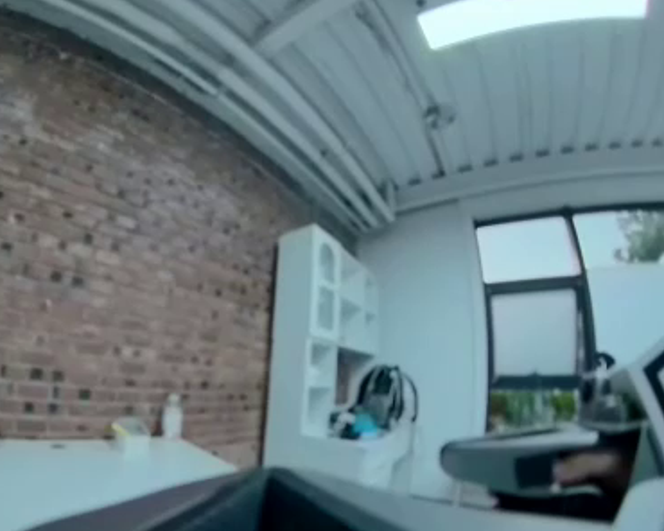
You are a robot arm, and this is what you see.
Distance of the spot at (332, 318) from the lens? The depth is 154.0 centimetres.
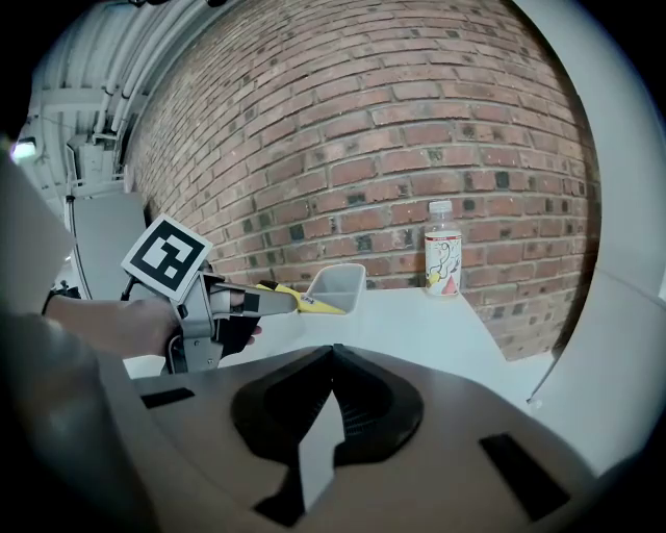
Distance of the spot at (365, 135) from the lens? The depth is 28.6 centimetres.
